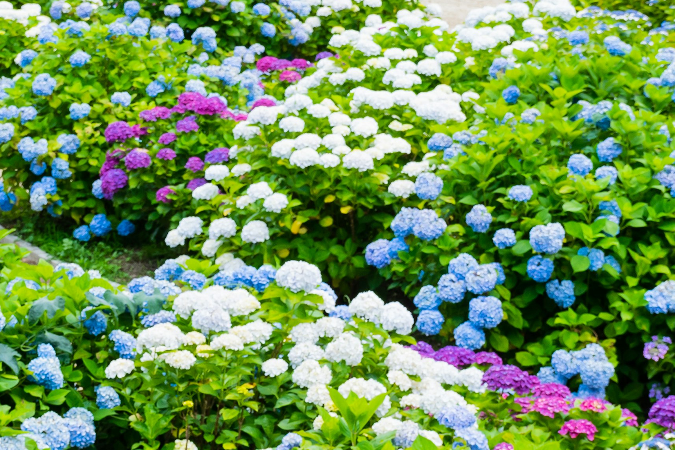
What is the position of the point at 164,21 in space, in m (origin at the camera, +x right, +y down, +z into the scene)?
(-1.13, -1.33, 7.74)

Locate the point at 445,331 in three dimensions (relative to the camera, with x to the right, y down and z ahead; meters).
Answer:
(0.44, 0.44, 4.89)

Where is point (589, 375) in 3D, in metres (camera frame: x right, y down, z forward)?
(0.88, 0.53, 4.26)

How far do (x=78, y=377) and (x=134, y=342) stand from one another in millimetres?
216

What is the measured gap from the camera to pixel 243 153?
579 centimetres

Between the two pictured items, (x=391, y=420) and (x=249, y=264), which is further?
(x=249, y=264)

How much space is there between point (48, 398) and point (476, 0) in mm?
7896

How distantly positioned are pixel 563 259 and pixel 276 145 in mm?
1375

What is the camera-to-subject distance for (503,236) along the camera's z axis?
486 cm

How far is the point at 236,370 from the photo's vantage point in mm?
3682

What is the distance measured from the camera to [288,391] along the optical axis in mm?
3718

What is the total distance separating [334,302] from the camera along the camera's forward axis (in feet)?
14.2

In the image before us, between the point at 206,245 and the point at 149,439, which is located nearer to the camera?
the point at 149,439

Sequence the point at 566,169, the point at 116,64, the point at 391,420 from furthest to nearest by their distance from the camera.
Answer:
the point at 116,64 → the point at 566,169 → the point at 391,420

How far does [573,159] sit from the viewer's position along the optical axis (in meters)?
5.09

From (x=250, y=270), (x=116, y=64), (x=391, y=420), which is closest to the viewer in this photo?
(x=391, y=420)

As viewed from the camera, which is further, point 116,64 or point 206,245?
point 116,64

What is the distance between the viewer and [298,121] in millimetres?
5669

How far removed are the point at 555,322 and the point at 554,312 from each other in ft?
0.92

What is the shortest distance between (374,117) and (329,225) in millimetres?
728

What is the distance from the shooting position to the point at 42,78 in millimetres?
6475

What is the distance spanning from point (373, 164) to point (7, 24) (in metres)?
3.43

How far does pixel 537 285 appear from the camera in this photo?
16.4ft
